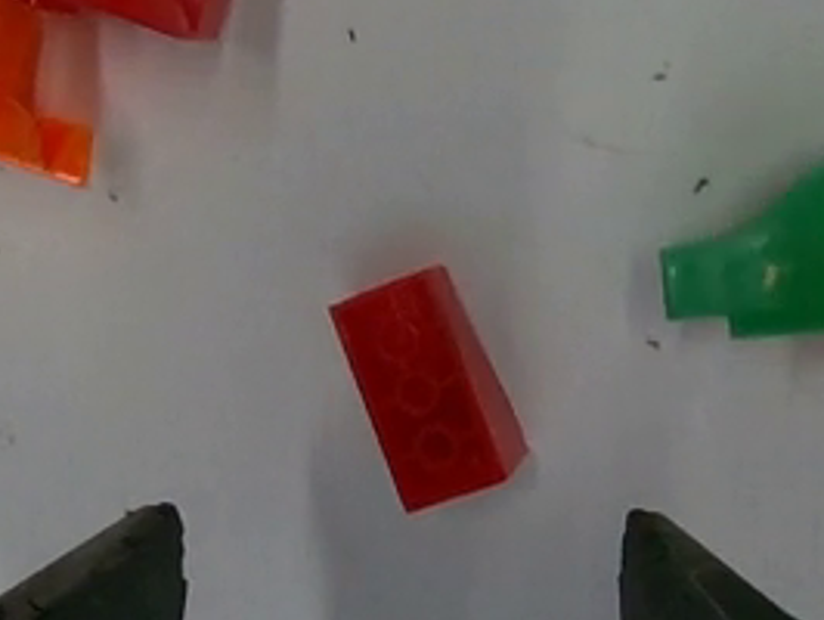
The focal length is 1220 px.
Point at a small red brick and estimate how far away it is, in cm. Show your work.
Pixel: (429, 385)
Endpoints: (390, 283), (472, 494)
Size in the image = sqrt((472 - 390)**2 + (494 - 283)**2) = 226 px
True size ~ 3.2 cm
Distance = focal length * true size / size in the image = 1220 * 3.2 / 226 = 17.3 cm
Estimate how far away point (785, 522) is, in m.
0.19
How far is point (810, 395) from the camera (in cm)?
18.1
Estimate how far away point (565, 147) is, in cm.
16.6
